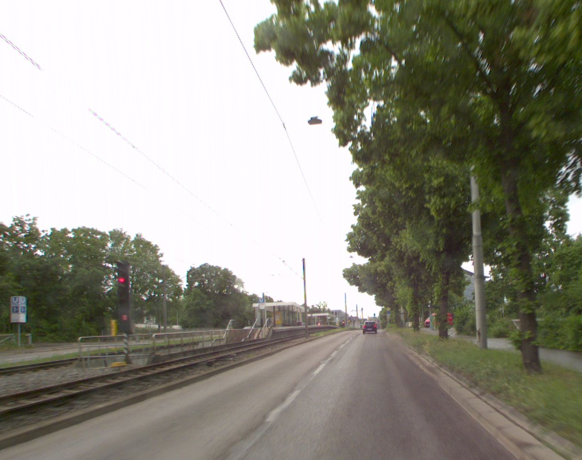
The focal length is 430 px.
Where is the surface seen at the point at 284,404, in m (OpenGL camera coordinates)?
(-0.11, -3.24, -7.90)

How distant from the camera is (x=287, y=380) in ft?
37.2

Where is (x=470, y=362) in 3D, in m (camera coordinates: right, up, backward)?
(4.50, -3.21, -9.93)

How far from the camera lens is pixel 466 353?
1222 centimetres

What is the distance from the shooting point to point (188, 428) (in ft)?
21.2

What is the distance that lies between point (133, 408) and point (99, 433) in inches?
70.5

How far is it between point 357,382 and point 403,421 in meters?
4.04

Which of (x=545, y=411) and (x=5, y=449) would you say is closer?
(x=545, y=411)

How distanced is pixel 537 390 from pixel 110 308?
60190 mm

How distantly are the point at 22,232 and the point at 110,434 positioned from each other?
177 ft

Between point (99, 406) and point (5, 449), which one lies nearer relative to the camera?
point (5, 449)

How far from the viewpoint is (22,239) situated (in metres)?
52.8

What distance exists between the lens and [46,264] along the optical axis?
52.0 m

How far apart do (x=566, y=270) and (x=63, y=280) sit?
55.0 metres

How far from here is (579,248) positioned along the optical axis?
41339 millimetres

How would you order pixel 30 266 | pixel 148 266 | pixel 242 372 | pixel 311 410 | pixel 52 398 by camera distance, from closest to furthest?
pixel 311 410, pixel 52 398, pixel 242 372, pixel 30 266, pixel 148 266

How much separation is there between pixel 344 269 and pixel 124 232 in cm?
3303

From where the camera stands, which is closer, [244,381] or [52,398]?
[52,398]

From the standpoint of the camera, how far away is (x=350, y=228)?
104 ft

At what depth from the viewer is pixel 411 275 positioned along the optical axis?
94.2 feet

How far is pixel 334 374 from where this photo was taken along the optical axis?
1202 centimetres

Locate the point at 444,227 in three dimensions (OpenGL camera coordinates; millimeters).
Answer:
(6444, 128, -17648)

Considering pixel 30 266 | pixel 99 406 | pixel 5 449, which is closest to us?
pixel 5 449
